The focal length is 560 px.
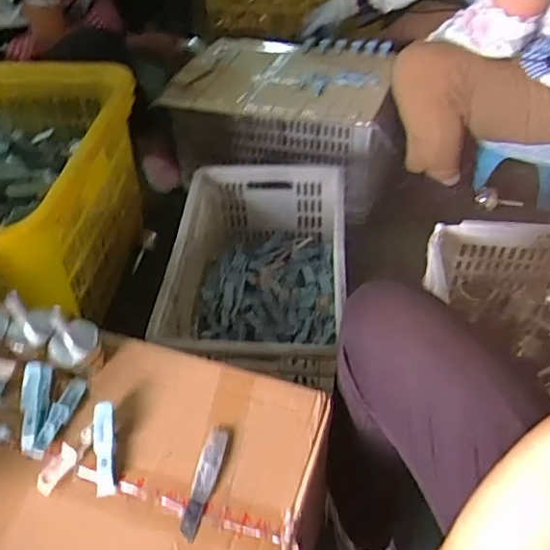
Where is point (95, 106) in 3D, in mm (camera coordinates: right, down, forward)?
(-412, -388, 1282)

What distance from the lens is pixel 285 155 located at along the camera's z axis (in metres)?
1.37

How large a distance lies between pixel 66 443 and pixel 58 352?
123 millimetres

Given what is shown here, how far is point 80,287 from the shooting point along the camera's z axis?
3.486ft

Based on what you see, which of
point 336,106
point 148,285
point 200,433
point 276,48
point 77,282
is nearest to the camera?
point 200,433

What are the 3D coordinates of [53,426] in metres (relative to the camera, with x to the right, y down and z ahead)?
(-0.261, 0.179, 0.657)

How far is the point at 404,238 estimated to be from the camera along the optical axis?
57.70 inches

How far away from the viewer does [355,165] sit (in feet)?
4.29

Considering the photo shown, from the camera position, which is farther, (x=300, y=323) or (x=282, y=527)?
(x=300, y=323)

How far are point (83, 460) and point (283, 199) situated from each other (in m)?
0.71

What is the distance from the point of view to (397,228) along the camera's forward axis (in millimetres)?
1454

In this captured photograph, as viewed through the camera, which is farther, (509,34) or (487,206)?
(487,206)

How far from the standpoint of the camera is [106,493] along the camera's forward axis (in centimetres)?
61.7

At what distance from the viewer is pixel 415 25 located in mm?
1443

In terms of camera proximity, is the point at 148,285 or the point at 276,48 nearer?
the point at 148,285

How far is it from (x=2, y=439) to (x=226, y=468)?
27.1 cm

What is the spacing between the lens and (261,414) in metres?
0.66

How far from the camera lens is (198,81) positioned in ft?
4.42

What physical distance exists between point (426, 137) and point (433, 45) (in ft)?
0.62

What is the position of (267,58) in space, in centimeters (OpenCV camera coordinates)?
(-1.9, -56.5, 146.4)

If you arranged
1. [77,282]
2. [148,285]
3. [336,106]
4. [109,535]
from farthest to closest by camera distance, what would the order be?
[148,285]
[336,106]
[77,282]
[109,535]

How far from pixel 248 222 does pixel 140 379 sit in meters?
0.58

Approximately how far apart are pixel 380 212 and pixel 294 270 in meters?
0.33
